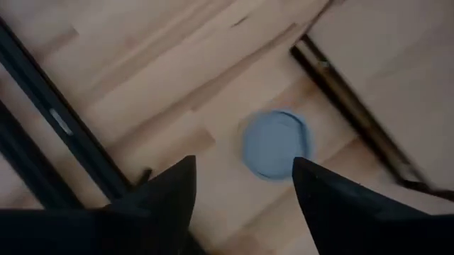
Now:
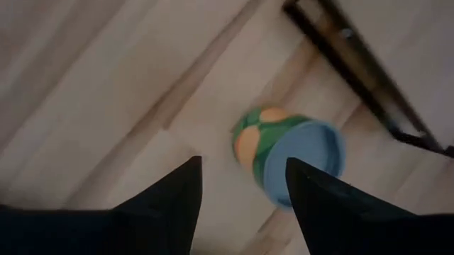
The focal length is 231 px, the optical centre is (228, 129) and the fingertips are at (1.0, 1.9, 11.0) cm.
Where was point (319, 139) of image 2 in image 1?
[295, 130]
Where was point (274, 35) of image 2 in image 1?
[281, 68]
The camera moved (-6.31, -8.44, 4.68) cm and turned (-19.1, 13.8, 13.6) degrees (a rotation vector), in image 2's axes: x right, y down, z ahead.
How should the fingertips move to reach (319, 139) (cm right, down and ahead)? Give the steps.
Match in image 1: (295, 130)
Lens distortion: small
With the camera's turn undone = (295, 130) rotated by (19.1, -13.8, -13.6) degrees = (229, 42)
Parallax in y = 42 - 139 = -97 px
Pixels from centre = 42 - 129 = -87 px
Depth = (focal length · move down - pixels from centre · move ahead) / parallax = (231 · (-8.44) - (-87) · 4.68) / (-97) = (-1949.64 - (-407.16)) / (-97) = -1542.48 / (-97) = 15.9 cm
Right of the camera = (x - centre x) · depth / focal length = (319 - 228) · 15.9 / 231 = 6.3 cm
Down from the camera = (y - centre y) · depth / focal length = (139 - 129) · 15.9 / 231 = 0.7 cm
From the fingertips = (right, down, depth) - fingertips = (6.3, 0.7, 15.9) - (1.0, 1.9, 11.0) = (5.3, -1.2, 4.9) cm
Is that point where the fingertips would close? no
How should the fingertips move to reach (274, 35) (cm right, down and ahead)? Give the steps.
Match in image 1: (281, 68)
Lens distortion: small
With the camera's turn undone = (281, 68) rotated by (19.1, -13.8, -13.6) degrees = (200, -30)
Parallax in x = 200 - 274 = -74 px
Pixels from centre = 200 - 228 = -28 px
Depth = (focal length · move right - pixels from centre · move ahead) / parallax = (231 · (-6.31) - (-28) · 4.68) / (-74) = (-1457.61 - (-131.04)) / (-74) = -1326.57 / (-74) = 17.9 cm
Right of the camera = (x - centre x) · depth / focal length = (274 - 228) · 17.9 / 231 = 3.6 cm
Down from the camera = (y - centre y) · depth / focal length = (35 - 129) · 17.9 / 231 = -7.3 cm
From the fingertips = (right, down, depth) - fingertips = (3.6, -7.3, 17.9) - (1.0, 1.9, 11.0) = (2.6, -9.2, 6.9) cm
Is that point where the fingertips would close? no
